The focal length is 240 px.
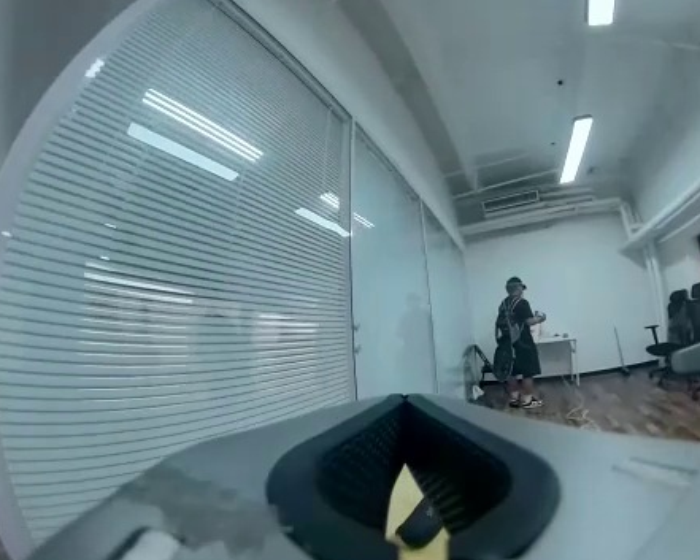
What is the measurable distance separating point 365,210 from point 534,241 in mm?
3276

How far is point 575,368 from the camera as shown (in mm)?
2421

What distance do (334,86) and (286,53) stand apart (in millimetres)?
368

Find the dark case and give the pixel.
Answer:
(421, 525)

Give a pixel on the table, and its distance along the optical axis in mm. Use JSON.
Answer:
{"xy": [557, 349], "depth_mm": 2653}

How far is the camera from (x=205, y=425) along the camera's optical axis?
526 mm

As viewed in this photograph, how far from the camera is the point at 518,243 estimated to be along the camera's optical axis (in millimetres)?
3183

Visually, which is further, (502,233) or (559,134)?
(502,233)

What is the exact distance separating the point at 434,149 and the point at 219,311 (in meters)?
3.253

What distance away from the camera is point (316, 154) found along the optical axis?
1036mm

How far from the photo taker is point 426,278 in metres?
1.943

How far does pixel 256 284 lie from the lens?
0.733 m

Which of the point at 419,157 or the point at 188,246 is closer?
the point at 188,246

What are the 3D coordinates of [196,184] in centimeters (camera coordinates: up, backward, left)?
(25.7, -60.3, 43.9)

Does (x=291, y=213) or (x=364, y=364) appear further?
(x=364, y=364)

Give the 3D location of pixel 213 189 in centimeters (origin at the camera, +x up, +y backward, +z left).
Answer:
(25.7, -64.5, 40.6)

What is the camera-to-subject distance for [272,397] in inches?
27.76

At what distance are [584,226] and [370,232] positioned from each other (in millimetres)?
3778

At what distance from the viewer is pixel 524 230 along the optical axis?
315.4 centimetres
